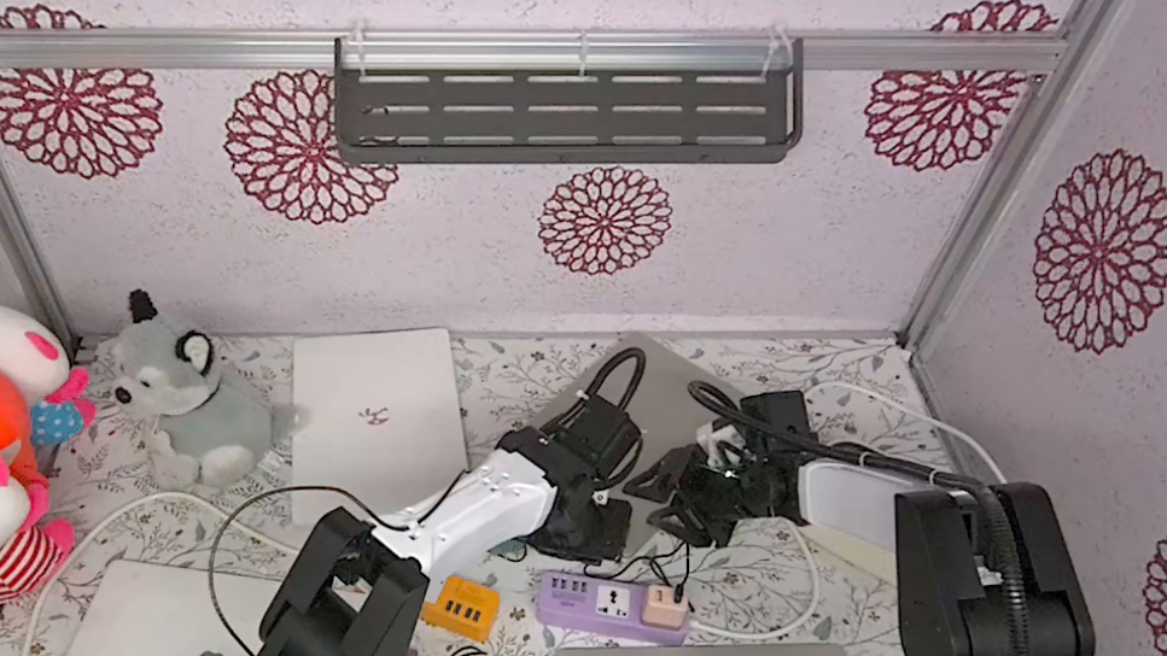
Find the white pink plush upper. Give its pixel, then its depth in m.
(11, 343), 0.956 m
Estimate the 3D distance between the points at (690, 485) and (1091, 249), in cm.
49.9
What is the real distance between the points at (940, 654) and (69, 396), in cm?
90.0
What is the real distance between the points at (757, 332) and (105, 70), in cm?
89.8
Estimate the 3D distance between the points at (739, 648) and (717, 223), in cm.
53.1
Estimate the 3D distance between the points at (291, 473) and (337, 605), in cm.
44.7
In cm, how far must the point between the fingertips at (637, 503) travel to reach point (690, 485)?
10.7
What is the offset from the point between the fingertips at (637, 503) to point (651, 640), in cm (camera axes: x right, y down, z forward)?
-0.4, 13.7, -8.8
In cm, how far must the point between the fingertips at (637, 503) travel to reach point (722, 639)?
17.4
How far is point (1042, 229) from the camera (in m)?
1.030
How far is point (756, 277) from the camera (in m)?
1.218
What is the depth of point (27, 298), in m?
1.172
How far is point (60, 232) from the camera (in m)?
1.139
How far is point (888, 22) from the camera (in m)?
0.943
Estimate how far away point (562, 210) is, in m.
1.133
